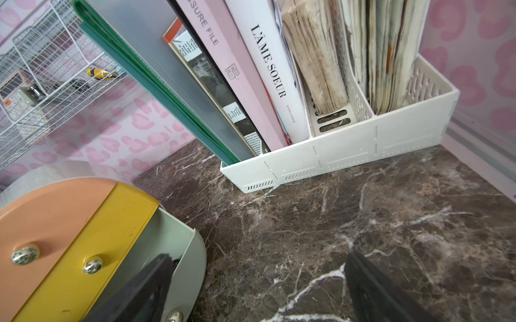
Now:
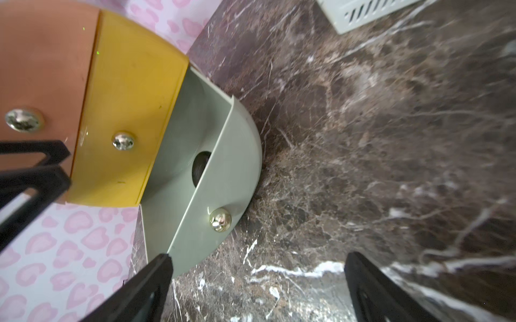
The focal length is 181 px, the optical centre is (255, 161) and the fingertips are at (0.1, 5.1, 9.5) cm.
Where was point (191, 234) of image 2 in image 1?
out of view
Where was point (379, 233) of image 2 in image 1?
[271, 294]
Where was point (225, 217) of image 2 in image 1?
[179, 315]
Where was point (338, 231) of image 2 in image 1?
[253, 302]
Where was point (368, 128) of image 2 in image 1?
[260, 239]
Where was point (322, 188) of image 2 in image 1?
[244, 277]
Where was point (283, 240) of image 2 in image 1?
out of view
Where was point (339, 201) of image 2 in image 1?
[253, 283]
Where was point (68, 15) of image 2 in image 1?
[96, 186]
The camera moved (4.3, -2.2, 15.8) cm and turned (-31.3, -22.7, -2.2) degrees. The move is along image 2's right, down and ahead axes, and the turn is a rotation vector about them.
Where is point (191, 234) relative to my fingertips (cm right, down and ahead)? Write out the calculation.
Match in image 1: out of view, so can't triangulate
Depth by eye ≈ 18.3 cm
Right of the camera ≈ -6.5 cm
Down from the camera ≈ 6.9 cm
From the fingertips = (right, down, depth) - fingertips = (-6.5, 6.9, 18.3) - (0.1, 5.1, 9.5) = (-6.6, 1.8, 8.8) cm
Between the fingers? no
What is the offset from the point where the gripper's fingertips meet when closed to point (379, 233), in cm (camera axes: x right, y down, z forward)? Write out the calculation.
Match in image 1: (271, 294)
Lens distortion: small, but non-square pixels can throw off triangulation
Depth by eye ≈ 13.0 cm
Right of the camera ≈ 8.9 cm
Down from the camera ≈ 4.8 cm
From the fingertips = (right, down, depth) - fingertips = (8.9, 4.8, 13.0) - (0.1, 5.1, 9.5) = (8.8, -0.3, 3.5) cm
Between the fingers? no
